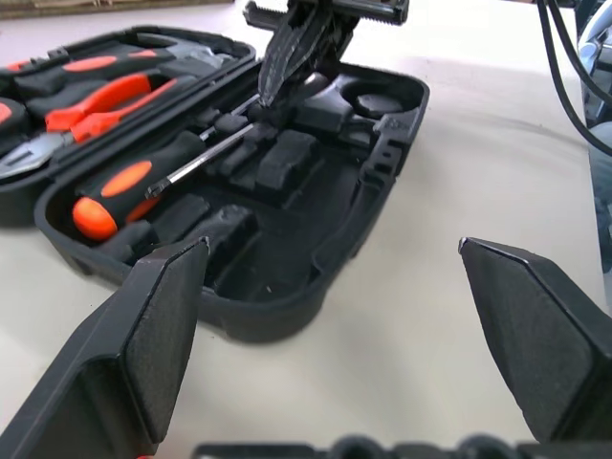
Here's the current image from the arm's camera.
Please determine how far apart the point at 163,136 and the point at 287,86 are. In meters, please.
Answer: My estimate is 0.081 m.
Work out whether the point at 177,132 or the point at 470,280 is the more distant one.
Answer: That's the point at 177,132.
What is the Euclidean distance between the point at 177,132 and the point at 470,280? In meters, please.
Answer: Around 0.191 m, point to point.
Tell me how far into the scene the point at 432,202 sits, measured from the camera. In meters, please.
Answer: About 0.211 m from the camera.
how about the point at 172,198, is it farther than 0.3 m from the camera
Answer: No.
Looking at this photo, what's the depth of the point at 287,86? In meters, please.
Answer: Its depth is about 0.234 m.
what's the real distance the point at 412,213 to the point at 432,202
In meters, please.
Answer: Straight line: 0.018 m.
